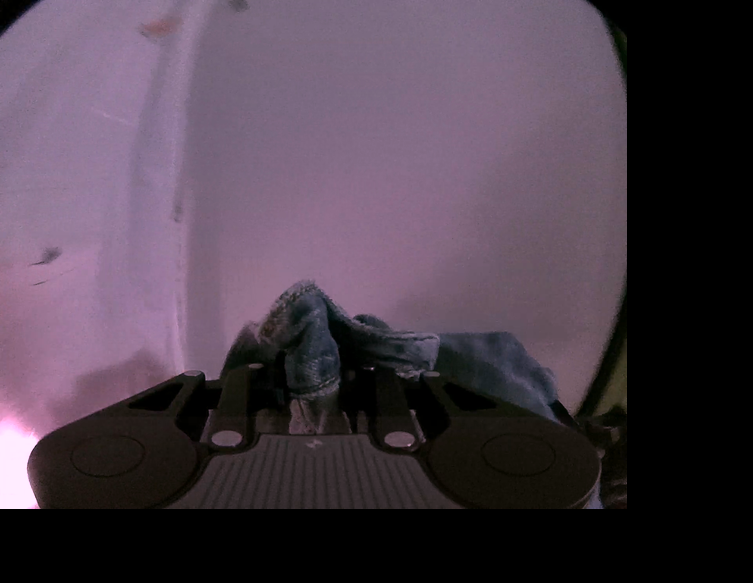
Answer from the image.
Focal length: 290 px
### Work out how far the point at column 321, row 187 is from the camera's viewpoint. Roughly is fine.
Approx. 0.35m

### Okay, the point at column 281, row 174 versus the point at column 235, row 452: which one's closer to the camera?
The point at column 235, row 452

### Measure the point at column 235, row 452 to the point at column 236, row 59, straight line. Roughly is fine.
Approx. 0.46m

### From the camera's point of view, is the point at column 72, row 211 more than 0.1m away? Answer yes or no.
Yes

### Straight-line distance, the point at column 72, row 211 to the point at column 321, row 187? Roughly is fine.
Approx. 0.31m

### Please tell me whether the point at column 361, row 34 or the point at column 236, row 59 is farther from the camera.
The point at column 236, row 59

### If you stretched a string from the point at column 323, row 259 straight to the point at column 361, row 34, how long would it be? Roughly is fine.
Approx. 0.32m

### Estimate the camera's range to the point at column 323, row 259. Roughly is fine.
Approx. 0.38m

